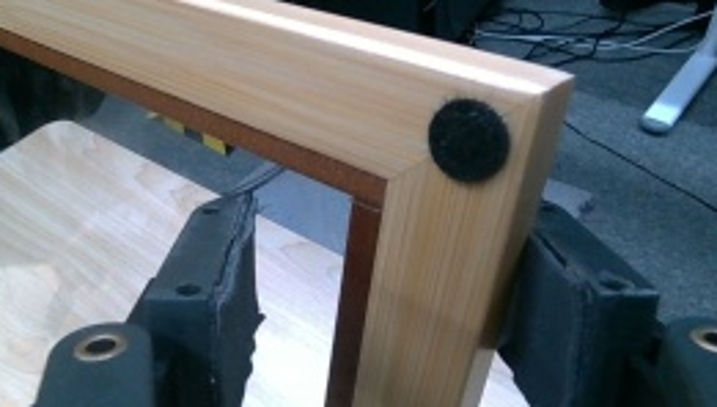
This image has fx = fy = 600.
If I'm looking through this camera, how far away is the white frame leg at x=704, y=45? about 157.4 cm
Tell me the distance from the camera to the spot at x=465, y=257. about 7.9 cm
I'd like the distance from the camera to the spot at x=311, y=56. about 8.0 cm
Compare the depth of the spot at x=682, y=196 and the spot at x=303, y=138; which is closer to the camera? the spot at x=303, y=138
